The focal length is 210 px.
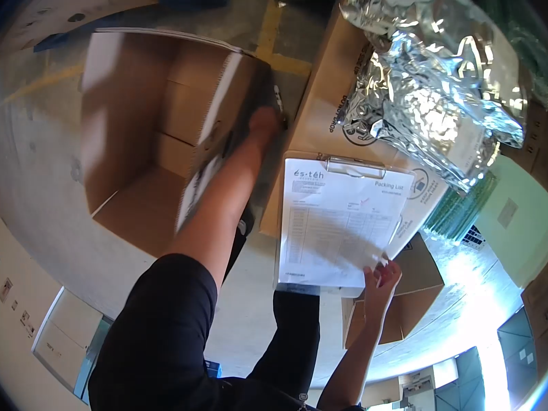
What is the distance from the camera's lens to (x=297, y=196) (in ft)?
1.112

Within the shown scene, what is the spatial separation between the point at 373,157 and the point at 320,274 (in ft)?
0.891

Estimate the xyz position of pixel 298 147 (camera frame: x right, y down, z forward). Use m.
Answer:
(0.036, -0.085, 0.304)

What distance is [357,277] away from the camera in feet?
1.420

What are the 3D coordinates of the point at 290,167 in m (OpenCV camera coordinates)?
(0.025, -0.057, 0.313)

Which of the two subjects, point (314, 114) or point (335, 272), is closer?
point (314, 114)

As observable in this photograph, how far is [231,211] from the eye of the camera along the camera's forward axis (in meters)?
0.291

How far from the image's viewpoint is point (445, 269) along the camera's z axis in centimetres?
100.7

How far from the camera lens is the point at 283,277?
1.495ft

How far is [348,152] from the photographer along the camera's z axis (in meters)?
0.288

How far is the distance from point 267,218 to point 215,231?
0.455ft

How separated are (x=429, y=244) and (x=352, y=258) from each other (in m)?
0.837

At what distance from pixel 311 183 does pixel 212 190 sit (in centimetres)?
15.0

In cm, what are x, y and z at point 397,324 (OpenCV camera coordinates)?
(65.2, 62.4, 84.0)

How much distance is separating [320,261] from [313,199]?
147 mm

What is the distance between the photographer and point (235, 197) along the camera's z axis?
29.6 cm

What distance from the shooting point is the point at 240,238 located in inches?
29.74

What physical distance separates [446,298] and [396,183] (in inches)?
66.45

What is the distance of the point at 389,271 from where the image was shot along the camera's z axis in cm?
40.1
